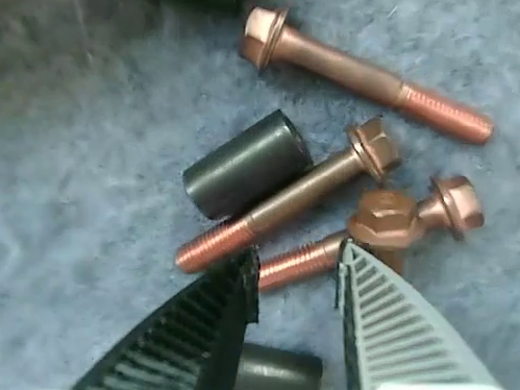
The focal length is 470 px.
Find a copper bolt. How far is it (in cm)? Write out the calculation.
Location: (371, 153)
Edge pixels: (213, 262), (389, 137)
Size in pixels = √((389 - 213)² + (262 - 137)²) = 216 px
Actual size ≈ 6.8 cm
Depth = focal length × actual size / size in pixels = 470 × 6.8 / 216 = 14.8 cm
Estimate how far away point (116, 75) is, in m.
0.15
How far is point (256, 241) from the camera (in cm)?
15.7
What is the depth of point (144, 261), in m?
0.16
